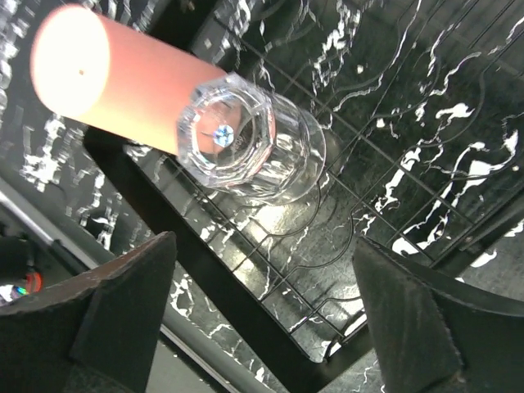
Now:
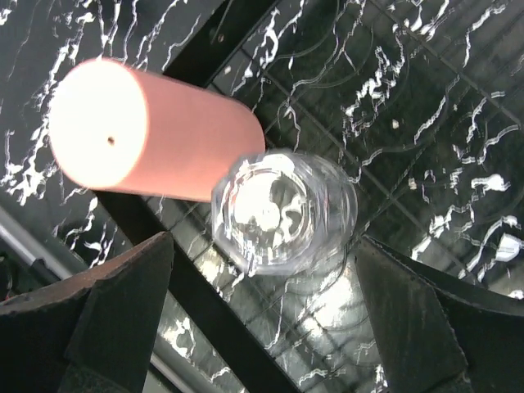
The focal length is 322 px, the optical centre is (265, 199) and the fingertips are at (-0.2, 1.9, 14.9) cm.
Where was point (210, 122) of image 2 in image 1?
[176, 67]
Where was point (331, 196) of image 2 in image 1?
[279, 115]
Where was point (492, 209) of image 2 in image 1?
[459, 135]
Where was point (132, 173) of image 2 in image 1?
[100, 103]
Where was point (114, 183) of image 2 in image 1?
[86, 111]
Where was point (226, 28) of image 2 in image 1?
out of view
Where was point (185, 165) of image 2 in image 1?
[152, 101]
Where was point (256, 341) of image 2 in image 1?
[250, 292]
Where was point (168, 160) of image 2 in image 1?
[134, 93]
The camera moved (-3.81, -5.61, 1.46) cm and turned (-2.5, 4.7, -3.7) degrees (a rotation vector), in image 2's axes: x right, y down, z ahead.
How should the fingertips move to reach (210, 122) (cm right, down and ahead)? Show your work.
Match in image 1: (176, 67)
Lens distortion: small
Corrected for the turn = (176, 67) rotated by (2.5, -4.7, 3.7) degrees = (154, 40)
Parallax in y = 40 − 122 = -82 px
Pixels from centre = 40 − 199 = -159 px
Depth = (focal length × move down − pixels from centre × move ahead) / parallax = (322 × (-5.61) − (-159) × 1.46) / (-82) = (-1806.42 − (-232.14)) / (-82) = -1574.28 / (-82) = 19.2 cm
Right of the camera = (x − centre x) × depth / focal length = (210 − 265) × 19.2 / 322 = -3.3 cm
Down from the camera = (y − centre y) × depth / focal length = (122 − 199) × 19.2 / 322 = -4.6 cm
From the fingertips = (right, down, depth) − fingertips = (-3.3, -4.6, 19.2) − (-0.2, 1.9, 14.9) = (-3.1, -6.5, 4.3) cm
Between the fingers? no
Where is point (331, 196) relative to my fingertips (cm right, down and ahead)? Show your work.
Match in image 1: (279, 115)
Lens distortion: small
Corrected for the turn = (279, 115) rotated by (2.5, -4.7, 3.7) degrees = (259, 100)
Parallax in y = 100 − 196 = -96 px
Pixels from centre = 100 − 199 = -99 px
Depth = (focal length × move down − pixels from centre × move ahead) / parallax = (322 × (-5.61) − (-99) × 1.46) / (-96) = (-1806.42 − (-144.54)) / (-96) = -1661.88 / (-96) = 17.3 cm
Right of the camera = (x − centre x) × depth / focal length = (331 − 265) × 17.3 / 322 = 3.5 cm
Down from the camera = (y − centre y) × depth / focal length = (196 − 199) × 17.3 / 322 = -0.2 cm
From the fingertips = (right, down, depth) − fingertips = (3.5, -0.2, 17.3) − (-0.2, 1.9, 14.9) = (3.7, -2.1, 2.4) cm
Between the fingers? no
